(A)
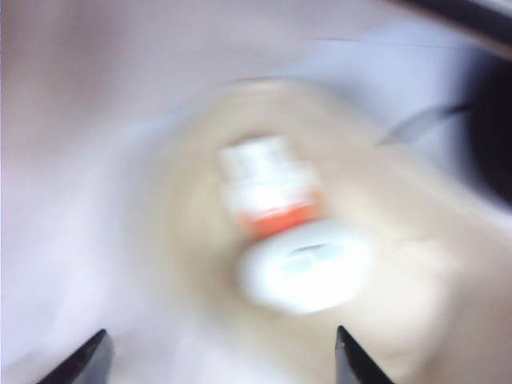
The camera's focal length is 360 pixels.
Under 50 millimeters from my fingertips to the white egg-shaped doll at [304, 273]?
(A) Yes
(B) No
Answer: (B)
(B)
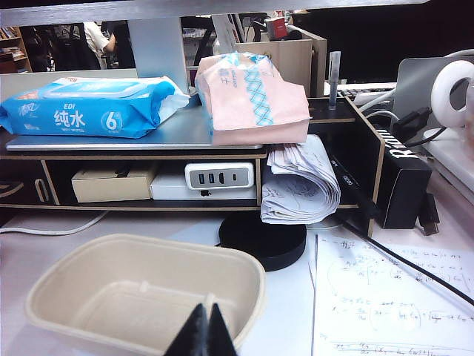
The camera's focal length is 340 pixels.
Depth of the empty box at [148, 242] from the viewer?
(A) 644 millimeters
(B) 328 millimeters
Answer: (B)
